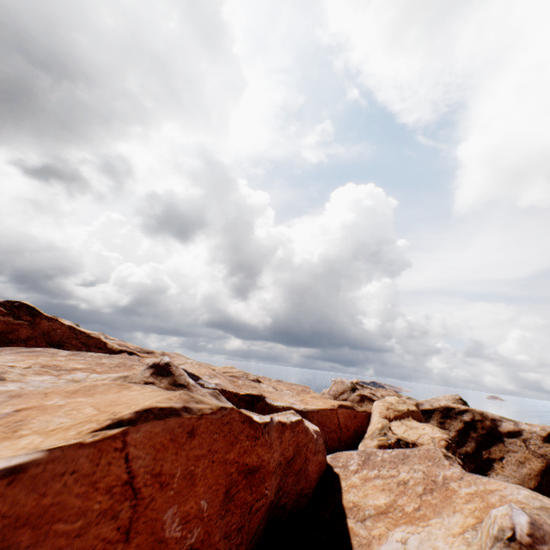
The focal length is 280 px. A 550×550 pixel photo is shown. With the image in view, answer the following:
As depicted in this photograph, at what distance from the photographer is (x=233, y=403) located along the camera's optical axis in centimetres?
3312

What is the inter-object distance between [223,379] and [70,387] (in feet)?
96.2

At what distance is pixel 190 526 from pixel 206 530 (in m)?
1.22

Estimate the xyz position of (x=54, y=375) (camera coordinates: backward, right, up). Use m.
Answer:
(-24.91, -19.96, -9.07)

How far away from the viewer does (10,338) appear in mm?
40938

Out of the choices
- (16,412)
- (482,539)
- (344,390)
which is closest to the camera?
(16,412)

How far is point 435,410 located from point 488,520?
115 feet

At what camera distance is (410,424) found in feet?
113

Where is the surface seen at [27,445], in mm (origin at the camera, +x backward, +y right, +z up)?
(-7137, -6412, -4427)

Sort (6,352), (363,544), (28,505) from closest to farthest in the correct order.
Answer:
(28,505), (363,544), (6,352)

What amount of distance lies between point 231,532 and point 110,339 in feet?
219

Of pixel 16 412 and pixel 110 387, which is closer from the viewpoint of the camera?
pixel 16 412

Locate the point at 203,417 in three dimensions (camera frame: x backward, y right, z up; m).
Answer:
(-10.81, -2.82, -5.59)

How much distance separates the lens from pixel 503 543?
11.7 m

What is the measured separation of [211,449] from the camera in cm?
1070

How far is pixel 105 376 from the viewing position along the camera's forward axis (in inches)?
1021

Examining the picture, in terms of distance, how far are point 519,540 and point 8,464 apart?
1820 centimetres

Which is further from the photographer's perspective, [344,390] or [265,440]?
[344,390]

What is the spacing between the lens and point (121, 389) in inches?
506

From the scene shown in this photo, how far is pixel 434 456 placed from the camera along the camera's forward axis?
65.9 ft

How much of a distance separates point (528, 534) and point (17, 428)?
19.4 m

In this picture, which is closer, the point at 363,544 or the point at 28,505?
the point at 28,505

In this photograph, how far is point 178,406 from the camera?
1030 centimetres
